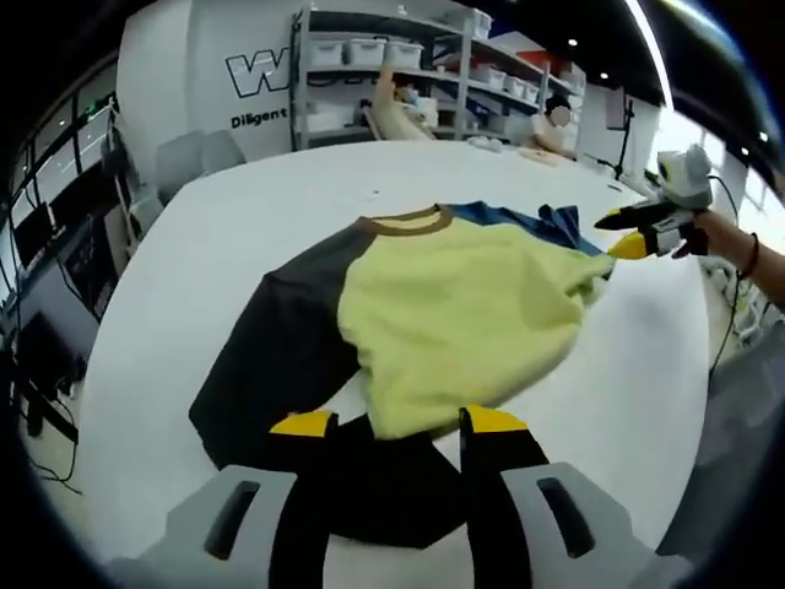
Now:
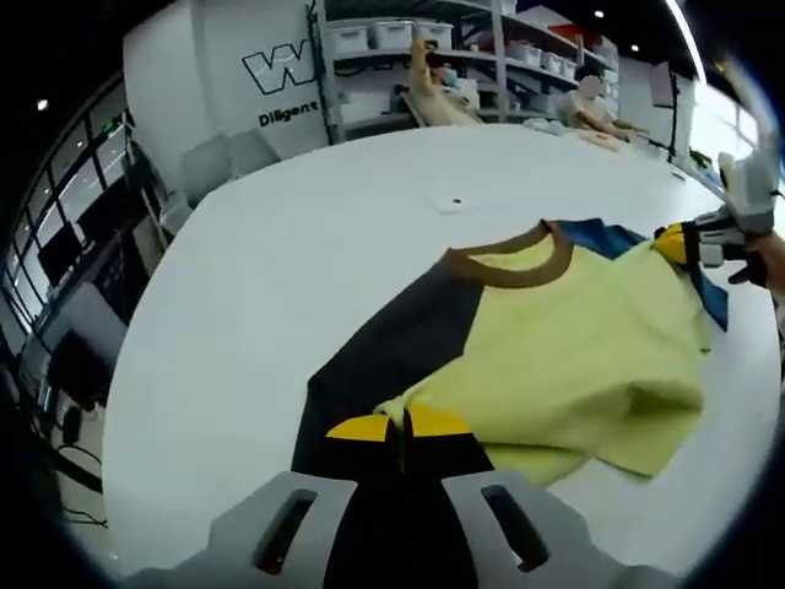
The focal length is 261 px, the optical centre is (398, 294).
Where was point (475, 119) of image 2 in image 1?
[428, 135]
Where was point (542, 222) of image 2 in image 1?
[435, 205]
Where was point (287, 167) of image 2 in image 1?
[251, 168]
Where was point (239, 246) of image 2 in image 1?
[219, 218]
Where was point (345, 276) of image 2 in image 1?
[293, 232]
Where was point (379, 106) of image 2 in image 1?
[343, 118]
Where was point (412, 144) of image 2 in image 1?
[362, 152]
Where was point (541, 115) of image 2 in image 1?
[495, 135]
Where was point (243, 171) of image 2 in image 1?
[212, 169]
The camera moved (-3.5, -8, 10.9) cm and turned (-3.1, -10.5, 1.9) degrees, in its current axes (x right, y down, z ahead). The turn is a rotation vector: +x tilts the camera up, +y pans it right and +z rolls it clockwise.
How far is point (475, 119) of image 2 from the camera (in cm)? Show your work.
Same point in image 1: (428, 135)
Lens distortion: too large to triangulate
Depth by eye ≈ 114.9 cm
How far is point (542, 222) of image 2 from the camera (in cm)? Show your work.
Same point in image 1: (435, 205)
Lens distortion: too large to triangulate
Depth by eye ≈ 24.0 cm
